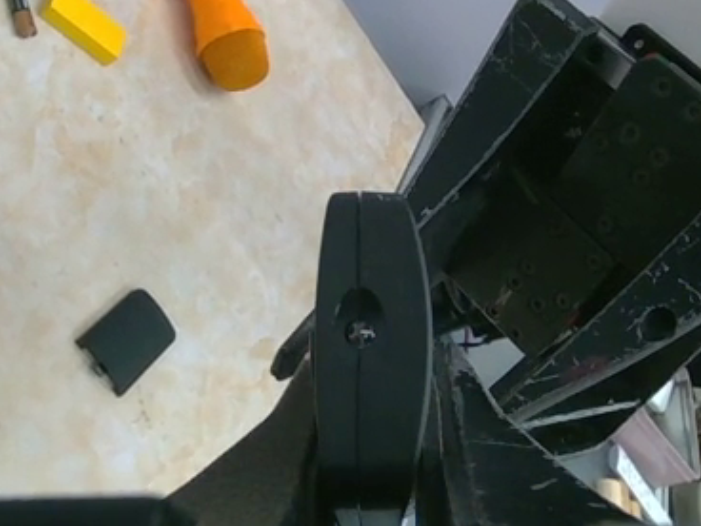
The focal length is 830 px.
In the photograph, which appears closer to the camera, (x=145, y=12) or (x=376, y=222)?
(x=376, y=222)

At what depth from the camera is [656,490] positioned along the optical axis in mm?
1014

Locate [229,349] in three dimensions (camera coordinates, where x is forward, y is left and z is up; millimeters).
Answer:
(531, 77, -55)

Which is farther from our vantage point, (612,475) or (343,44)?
(612,475)

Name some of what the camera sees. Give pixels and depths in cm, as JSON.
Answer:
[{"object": "remote", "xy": [370, 351], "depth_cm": 9.4}]

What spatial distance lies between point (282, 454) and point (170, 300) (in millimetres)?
416

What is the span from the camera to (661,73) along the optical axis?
0.20 metres

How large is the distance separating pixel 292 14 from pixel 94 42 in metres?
0.25

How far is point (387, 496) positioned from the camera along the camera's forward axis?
9.5 centimetres

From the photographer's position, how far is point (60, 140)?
1.566 ft

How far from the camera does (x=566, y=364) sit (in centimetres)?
20.2

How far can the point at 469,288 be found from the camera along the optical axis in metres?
0.26

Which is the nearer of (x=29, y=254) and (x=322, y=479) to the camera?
(x=322, y=479)

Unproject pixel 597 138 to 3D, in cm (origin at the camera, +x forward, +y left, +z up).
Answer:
(22.0, -6.7, 3.4)

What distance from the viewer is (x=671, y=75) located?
203 millimetres

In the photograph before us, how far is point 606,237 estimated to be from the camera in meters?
0.23

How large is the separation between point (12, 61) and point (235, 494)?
1.444ft
